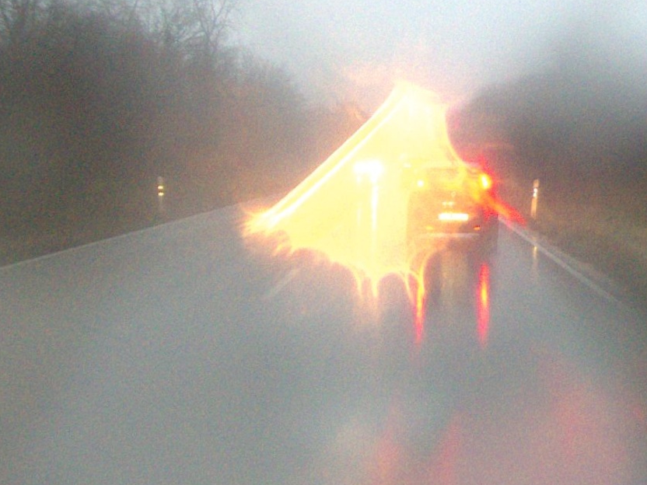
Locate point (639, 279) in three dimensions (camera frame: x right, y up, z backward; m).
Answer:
(3.98, -0.45, -15.59)

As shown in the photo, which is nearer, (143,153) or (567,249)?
(567,249)

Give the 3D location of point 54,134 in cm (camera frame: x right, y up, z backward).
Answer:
(-765, 296, -3676)

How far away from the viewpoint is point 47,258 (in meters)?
19.2

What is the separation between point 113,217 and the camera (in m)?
35.4

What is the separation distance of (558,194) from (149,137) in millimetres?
18481

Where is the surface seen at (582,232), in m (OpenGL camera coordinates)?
(5.00, 0.17, -23.99)

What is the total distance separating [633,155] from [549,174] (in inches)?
364

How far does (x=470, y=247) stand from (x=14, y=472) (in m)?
16.0

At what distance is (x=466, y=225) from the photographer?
71.4 feet

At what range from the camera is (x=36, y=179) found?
34344 mm

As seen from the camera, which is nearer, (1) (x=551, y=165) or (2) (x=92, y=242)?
(2) (x=92, y=242)

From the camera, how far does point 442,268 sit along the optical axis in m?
21.8

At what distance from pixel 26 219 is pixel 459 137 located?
11210 millimetres

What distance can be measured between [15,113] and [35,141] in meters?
0.93

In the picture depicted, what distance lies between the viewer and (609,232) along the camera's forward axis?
80.3 ft

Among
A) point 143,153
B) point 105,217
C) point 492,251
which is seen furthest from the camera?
point 143,153

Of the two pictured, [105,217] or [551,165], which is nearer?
[551,165]

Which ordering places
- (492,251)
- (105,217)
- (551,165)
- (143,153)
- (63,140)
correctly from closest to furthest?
(492,251) → (551,165) → (105,217) → (63,140) → (143,153)

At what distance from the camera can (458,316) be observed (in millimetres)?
21885

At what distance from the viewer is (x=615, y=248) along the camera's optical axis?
2012 centimetres

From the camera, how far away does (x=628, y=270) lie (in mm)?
16210

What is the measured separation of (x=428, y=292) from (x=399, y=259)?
75 centimetres
